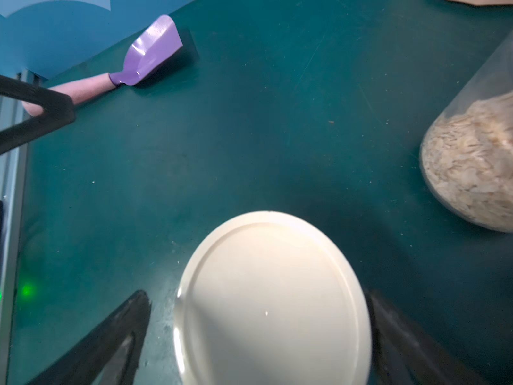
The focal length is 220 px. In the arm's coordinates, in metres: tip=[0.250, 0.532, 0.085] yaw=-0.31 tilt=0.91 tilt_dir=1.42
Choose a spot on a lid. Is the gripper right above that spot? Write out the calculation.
Lid: at (274, 299)
Going straight down, the gripper lands at: (250, 303)
Offset right in the picture ≈ 0.012 m
Offset up in the picture ≈ 0.002 m
Picture right, in the arm's axes = (cos(yaw), sin(yaw)) = (cos(-0.31), sin(-0.31)) = (0.952, -0.305)
Picture up, in the arm's axes = (-sin(yaw), cos(yaw)) = (0.305, 0.952)
Move = offset right * picture right + offset up * picture up = 0.012 * (0.952, -0.305) + 0.002 * (0.305, 0.952) = (0.012, -0.002) m
Target = tip + move = (0.250, 0.532) + (0.012, -0.002) = (0.262, 0.530) m
Distance to move = sqrt(0.012^2 + (-0.002)^2) = 0.012 m
Lined up (within 0.02 m)? 0.012 < 0.02, so yes
